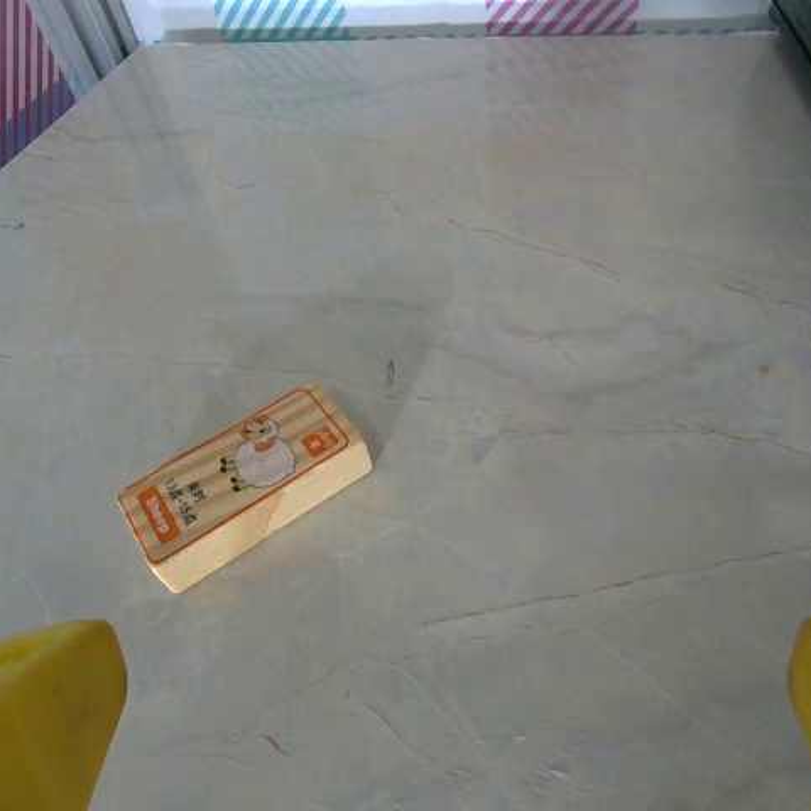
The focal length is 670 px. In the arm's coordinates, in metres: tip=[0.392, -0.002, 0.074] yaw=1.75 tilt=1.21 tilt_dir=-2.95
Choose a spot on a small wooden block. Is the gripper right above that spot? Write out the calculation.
Small wooden block: pixel (215, 499)
Going straight down, the gripper lands at: (468, 770)
Error right in the image ≈ -0.061 m
Error up in the image ≈ 0.059 m
Image right, in the arm's axes = (cos(yaw), sin(yaw)) = (cos(1.75), sin(1.75)) = (-0.178, 0.984)
Image up, in the arm's axes = (-sin(yaw), cos(yaw)) = (-0.984, -0.178)
Move = error right × image right + error up × image up = -0.061 × (-0.178, 0.984) + 0.059 × (-0.984, -0.178) = (-0.047, -0.071) m
Goal = tip + move = (0.392, -0.002) + (-0.047, -0.071) = (0.345, -0.073) m
Distance to move = √((-0.047)² + (-0.071)²) = 0.085 m
Lined up (within 0.02 m)? 0.085 ≥ 0.02, so no
